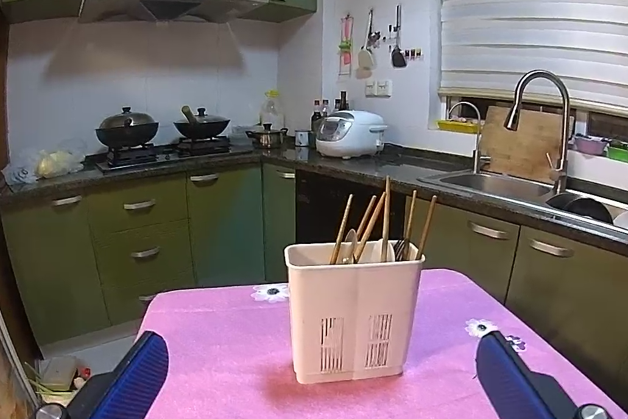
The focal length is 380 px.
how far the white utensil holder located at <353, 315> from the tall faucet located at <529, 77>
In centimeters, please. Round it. Looks like 112cm.
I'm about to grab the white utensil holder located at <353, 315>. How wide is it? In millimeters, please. 135mm wide.
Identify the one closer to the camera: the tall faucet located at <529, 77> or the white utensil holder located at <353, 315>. The white utensil holder, I think.
